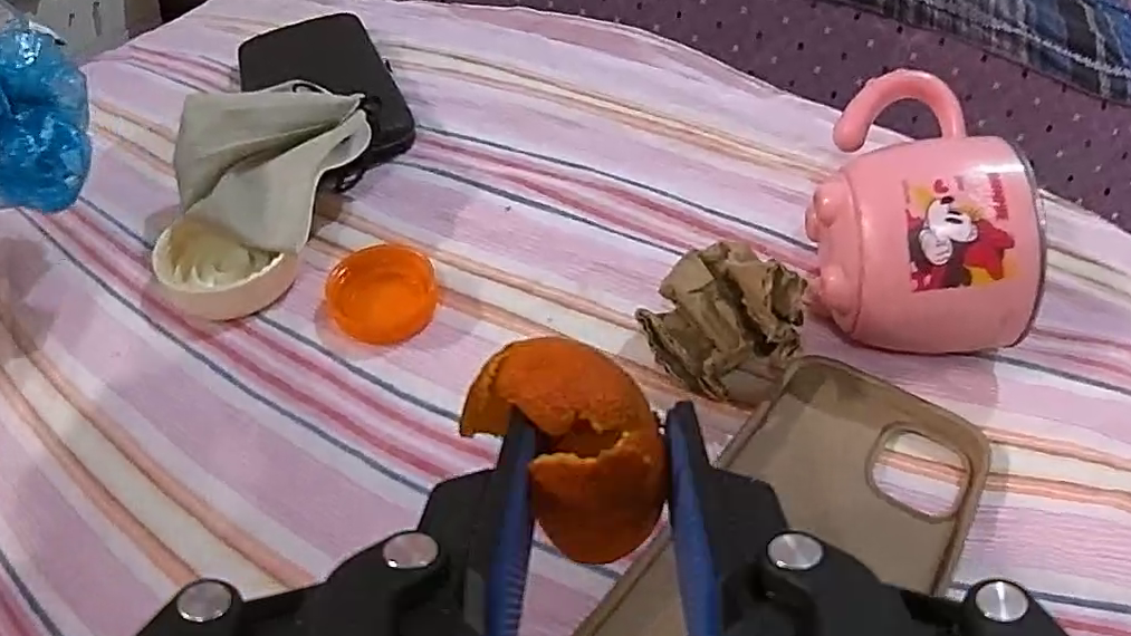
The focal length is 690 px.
Operator: Should the photographer's focus distance for the orange peel be set farther or nearer compared with that for the pink mug?
Robot: nearer
Operator: Suppose a lens blur is added that grows stronger with distance from the camera. Which of the pink mug or the orange peel would be more blurred?
Robot: the pink mug
Operator: If I want a cropped picture showing the orange cap located at 383,292 without the pink mug, should I cut from the right or left side?
Robot: right
Operator: Ranking the objects by how close they appear to the image's bottom edge, closest first, does the pink mug rank above the orange peel?
Robot: no
Operator: Looking through the camera, which side of the orange cap located at 383,292 does the crumpled brown paper wad sit on, right or left?
Robot: right
Operator: If this image were rotated 180 degrees, on which side of the pink mug would the crumpled brown paper wad be, left or right?
Robot: right
